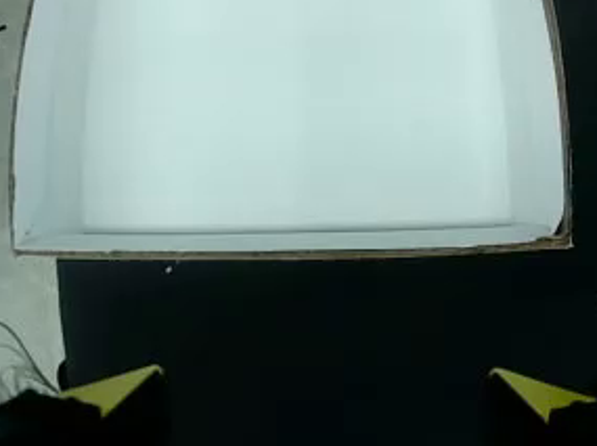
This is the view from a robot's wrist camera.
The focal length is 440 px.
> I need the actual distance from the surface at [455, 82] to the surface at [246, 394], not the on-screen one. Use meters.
approx 0.321 m
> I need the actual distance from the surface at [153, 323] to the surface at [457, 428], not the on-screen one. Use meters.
approx 0.287 m
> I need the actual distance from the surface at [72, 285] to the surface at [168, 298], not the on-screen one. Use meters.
approx 0.099 m
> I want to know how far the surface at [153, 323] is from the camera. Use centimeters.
About 36.4 cm.
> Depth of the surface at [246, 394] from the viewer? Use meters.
The depth is 0.361 m.
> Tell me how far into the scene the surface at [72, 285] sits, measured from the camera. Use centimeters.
Roughly 36.9 cm.
